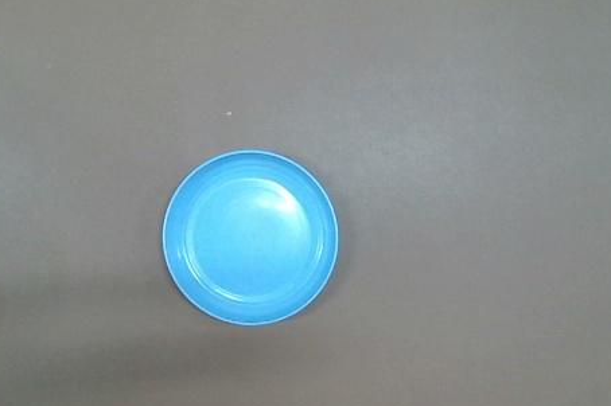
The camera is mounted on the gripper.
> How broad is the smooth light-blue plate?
0.198 metres
